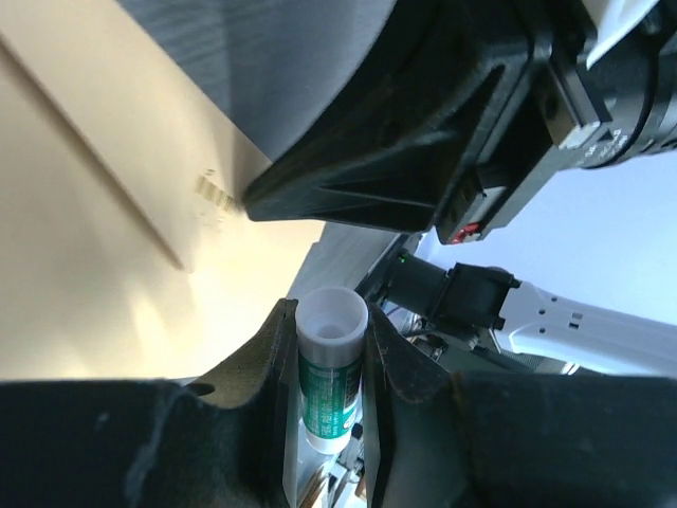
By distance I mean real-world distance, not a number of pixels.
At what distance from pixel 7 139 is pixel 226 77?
0.243 feet

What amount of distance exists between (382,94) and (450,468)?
116mm

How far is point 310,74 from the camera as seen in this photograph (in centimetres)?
19.3

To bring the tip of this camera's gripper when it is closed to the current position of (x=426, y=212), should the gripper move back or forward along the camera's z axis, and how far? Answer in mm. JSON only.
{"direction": "forward", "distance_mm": 23}

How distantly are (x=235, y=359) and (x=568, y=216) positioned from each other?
699mm

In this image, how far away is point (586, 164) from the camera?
0.489 feet

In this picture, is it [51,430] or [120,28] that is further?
[120,28]

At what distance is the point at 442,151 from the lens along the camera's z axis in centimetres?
14.1

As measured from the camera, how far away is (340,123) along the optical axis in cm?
14.7

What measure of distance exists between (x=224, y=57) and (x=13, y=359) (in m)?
0.114

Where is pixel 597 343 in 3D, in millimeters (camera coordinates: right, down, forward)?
(230, 78, 367)

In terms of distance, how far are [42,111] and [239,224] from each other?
0.322 ft

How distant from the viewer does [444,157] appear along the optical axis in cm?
14.1

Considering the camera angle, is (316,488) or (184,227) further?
(316,488)

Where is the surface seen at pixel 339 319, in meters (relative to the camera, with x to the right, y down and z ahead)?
(0.000, 0.017, 0.113)

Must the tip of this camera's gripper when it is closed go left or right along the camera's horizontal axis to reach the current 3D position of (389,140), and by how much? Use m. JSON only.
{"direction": "right", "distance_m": 0.019}

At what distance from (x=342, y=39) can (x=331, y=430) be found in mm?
179

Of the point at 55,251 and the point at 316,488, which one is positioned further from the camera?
the point at 316,488

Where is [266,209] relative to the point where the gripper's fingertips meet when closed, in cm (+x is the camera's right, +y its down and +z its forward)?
(-2.8, -3.8, 2.6)

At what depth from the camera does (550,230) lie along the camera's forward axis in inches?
27.26

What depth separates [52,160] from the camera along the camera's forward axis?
0.104m

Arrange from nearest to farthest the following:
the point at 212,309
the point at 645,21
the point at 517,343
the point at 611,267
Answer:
the point at 645,21
the point at 212,309
the point at 517,343
the point at 611,267

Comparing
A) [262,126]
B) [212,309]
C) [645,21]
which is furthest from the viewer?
[212,309]

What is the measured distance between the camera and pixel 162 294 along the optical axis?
0.162 metres

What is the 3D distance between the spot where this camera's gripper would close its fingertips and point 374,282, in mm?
310

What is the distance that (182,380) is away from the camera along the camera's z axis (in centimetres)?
20.2

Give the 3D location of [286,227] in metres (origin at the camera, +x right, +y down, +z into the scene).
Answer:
(-0.030, -0.016, 0.231)
